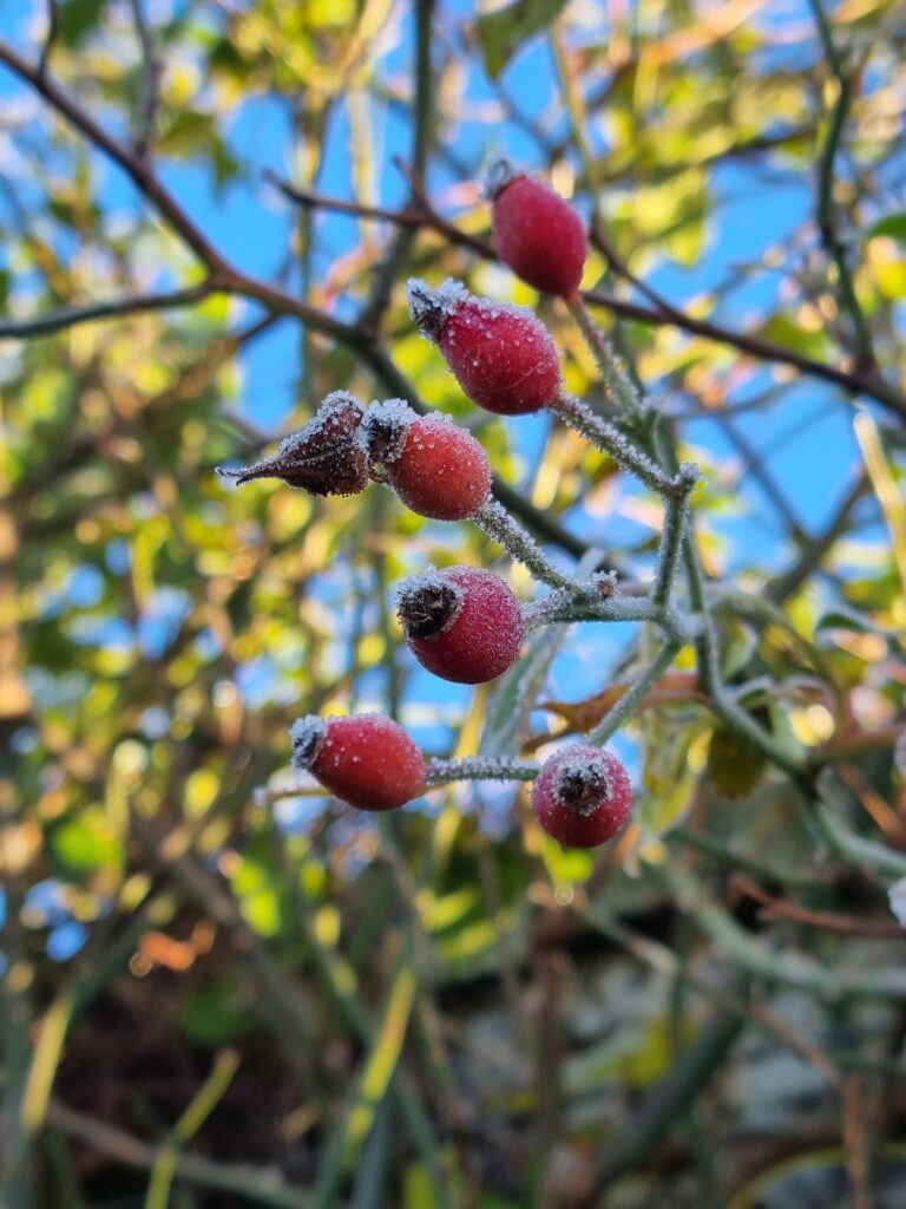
1. Would a ruler show the berry cluster as wider than 2.7 centimetres? Yes or no?
Yes
2. What depth would a depth sensor at the camera report for the berry cluster? In cm, please. Roughly is fine.
About 18 centimetres
